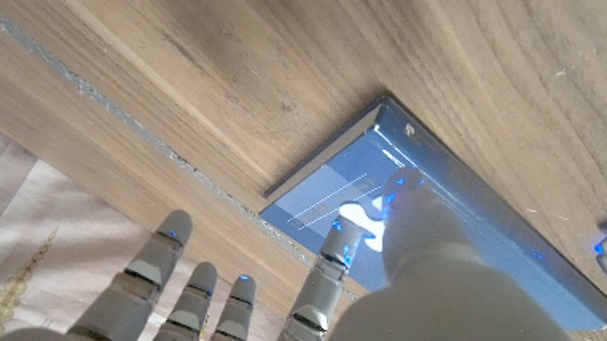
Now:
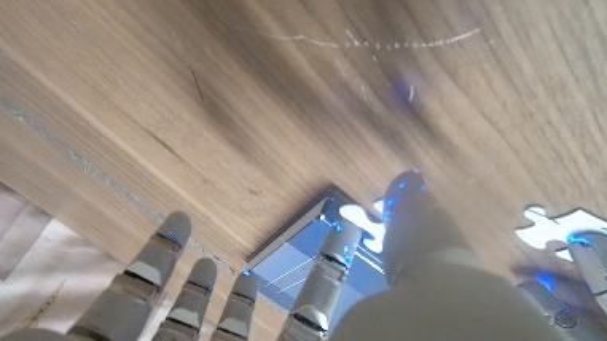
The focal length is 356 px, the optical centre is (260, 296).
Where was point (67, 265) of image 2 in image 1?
[58, 211]
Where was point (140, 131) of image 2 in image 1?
[154, 34]
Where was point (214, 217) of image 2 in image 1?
[232, 143]
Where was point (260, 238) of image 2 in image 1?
[285, 166]
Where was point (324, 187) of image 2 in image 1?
[375, 94]
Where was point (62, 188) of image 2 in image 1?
[52, 120]
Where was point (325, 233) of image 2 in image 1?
[375, 148]
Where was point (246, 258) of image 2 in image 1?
[264, 194]
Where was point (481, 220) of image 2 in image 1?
[558, 124]
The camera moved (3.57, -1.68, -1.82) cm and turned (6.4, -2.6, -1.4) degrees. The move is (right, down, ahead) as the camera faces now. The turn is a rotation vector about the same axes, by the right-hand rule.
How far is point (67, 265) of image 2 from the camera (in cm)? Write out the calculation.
Match in image 1: (58, 211)
Lens distortion: small, but non-square pixels can throw off triangulation
Estimated depth: about 56.7 cm
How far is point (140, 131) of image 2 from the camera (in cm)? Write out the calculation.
Match in image 1: (154, 34)
Lens distortion: small, but non-square pixels can throw off triangulation
Estimated depth: about 26.6 cm
